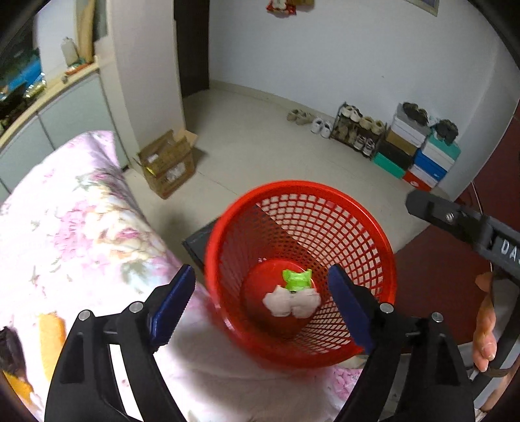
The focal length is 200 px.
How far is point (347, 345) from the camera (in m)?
0.150
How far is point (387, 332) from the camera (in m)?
0.054
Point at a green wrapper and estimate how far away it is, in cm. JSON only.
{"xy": [297, 281], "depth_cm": 32.5}
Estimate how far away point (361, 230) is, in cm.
23.5
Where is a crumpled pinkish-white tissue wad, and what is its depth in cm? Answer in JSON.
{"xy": [291, 302], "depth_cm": 28.9}
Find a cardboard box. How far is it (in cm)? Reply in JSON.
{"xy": [167, 166], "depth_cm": 91.6}
